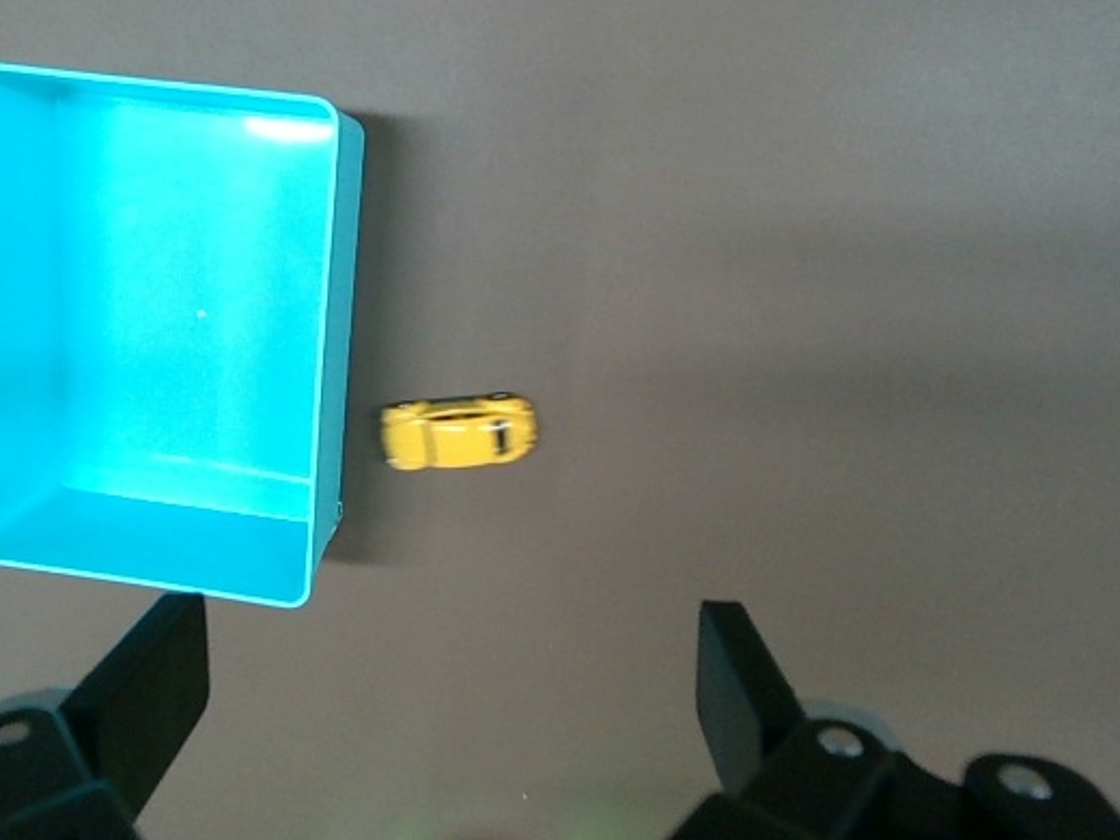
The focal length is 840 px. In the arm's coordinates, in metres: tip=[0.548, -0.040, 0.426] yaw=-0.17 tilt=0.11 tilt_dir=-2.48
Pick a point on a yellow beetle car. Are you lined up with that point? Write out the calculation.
Yellow beetle car: pixel (479, 429)
Where the gripper would land: (539, 315)
Offset right in the picture ≈ -0.043 m
Offset up in the picture ≈ -0.077 m
Picture right, in the arm's axes = (cos(yaw), sin(yaw)) = (cos(-0.17), sin(-0.17)) = (0.986, -0.169)
Picture up, in the arm's axes = (-sin(yaw), cos(yaw)) = (0.169, 0.986)
Move = offset right * picture right + offset up * picture up = -0.043 * (0.986, -0.169) + (-0.077) * (0.169, 0.986) = (-0.055, -0.069) m
Target = tip + move = (0.548, -0.040) + (-0.055, -0.069) = (0.493, -0.109) m
Distance to move = sqrt((-0.055)^2 + (-0.069)^2) = 0.088 m
Lined up (within 0.02 m)? 0.088 >= 0.02, so no
